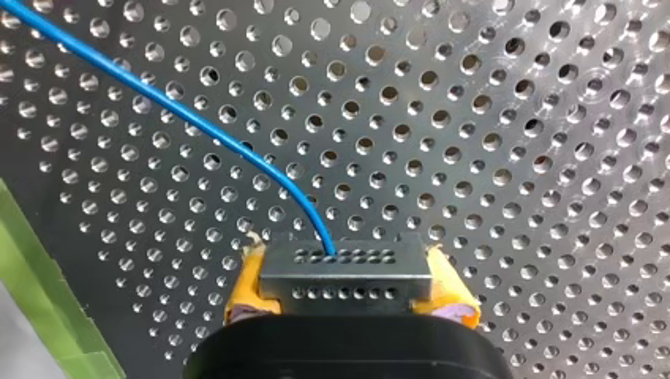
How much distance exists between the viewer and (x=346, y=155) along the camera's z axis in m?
0.248

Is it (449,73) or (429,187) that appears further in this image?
(429,187)

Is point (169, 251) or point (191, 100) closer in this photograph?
point (191, 100)

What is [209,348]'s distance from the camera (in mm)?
83

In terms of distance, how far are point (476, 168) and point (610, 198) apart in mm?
71

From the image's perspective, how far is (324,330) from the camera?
8.3 centimetres

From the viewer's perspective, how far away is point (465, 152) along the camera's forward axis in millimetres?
242

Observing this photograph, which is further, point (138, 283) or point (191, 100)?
point (138, 283)

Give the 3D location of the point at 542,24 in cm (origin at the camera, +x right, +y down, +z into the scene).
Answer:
(9.2, -8.0, 21.5)

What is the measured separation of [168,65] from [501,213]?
187 mm

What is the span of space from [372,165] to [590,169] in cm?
10.9

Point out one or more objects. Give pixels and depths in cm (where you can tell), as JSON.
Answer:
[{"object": "perforated metal table", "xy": [512, 158], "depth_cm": 24.2}, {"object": "flat grey metal connector", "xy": [345, 261], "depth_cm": 11.8}, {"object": "thin blue cable", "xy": [198, 120]}]

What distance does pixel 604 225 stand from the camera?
0.252 meters

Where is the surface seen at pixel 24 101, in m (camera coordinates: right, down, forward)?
(-0.164, -0.053, 0.250)

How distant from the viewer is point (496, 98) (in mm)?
230

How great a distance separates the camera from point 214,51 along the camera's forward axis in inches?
9.20

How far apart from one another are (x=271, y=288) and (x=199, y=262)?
18.3cm

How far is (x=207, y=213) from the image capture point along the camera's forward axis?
269mm
